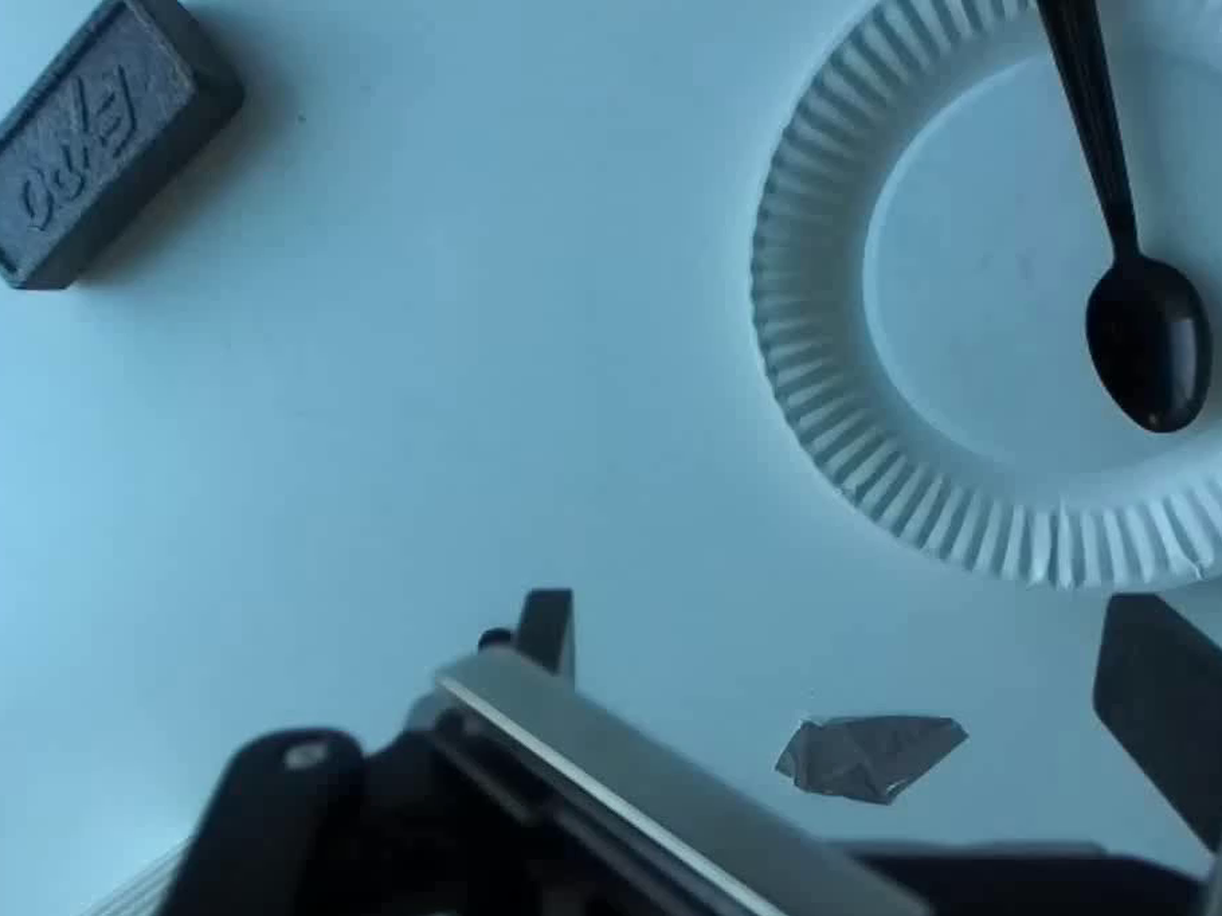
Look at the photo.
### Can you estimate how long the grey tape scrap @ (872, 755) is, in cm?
6.5 cm

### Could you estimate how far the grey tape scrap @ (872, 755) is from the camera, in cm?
39.1 cm

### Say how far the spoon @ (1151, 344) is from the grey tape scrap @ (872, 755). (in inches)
7.3 in

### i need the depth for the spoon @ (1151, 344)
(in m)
0.320 m

